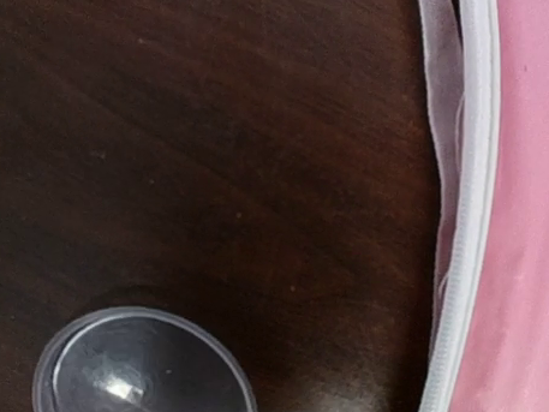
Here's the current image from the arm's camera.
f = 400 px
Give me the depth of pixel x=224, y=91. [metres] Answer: The camera is 0.111 m from pixel x=224, y=91.
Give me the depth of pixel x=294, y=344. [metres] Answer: The camera is 0.110 m from pixel x=294, y=344.
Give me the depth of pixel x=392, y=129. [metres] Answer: The camera is 0.116 m from pixel x=392, y=129.
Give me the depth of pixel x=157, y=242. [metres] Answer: The camera is 0.108 m from pixel x=157, y=242.
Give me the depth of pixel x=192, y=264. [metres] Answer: The camera is 0.108 m from pixel x=192, y=264.
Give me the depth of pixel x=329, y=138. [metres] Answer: The camera is 0.114 m from pixel x=329, y=138.
